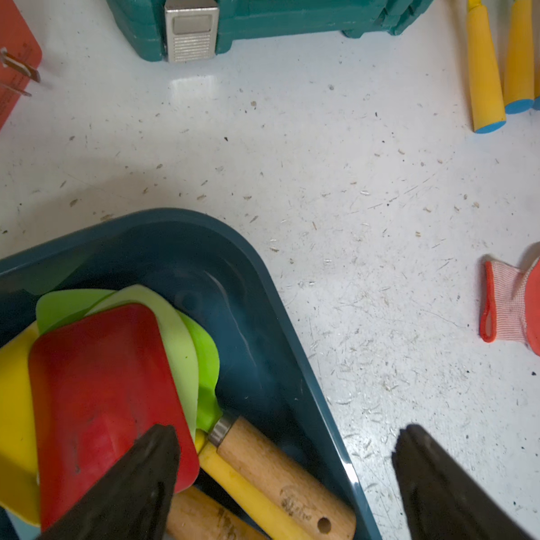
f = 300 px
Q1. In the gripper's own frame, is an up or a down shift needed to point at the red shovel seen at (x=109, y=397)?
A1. Move the gripper down.

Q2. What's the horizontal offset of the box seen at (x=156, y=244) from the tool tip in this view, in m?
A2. That's 0.075 meters left.

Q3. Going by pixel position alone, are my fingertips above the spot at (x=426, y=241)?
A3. No.

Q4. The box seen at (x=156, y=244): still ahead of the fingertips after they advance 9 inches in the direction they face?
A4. no

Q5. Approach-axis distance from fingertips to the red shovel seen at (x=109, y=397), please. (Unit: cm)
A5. 4.0 centimeters.

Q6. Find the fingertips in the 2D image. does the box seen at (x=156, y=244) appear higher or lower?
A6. The box seen at (x=156, y=244) is higher in the 2D image.

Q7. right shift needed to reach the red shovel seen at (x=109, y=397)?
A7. no

